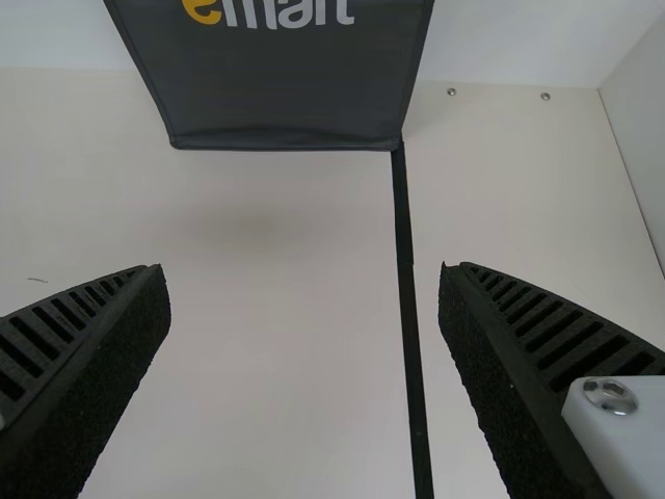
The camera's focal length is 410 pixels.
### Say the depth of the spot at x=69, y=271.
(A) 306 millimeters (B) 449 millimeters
(B)

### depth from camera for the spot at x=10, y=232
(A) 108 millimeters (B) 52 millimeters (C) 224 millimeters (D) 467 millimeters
(D)

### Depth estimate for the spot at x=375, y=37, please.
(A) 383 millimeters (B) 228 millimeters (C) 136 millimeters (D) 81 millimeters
(A)

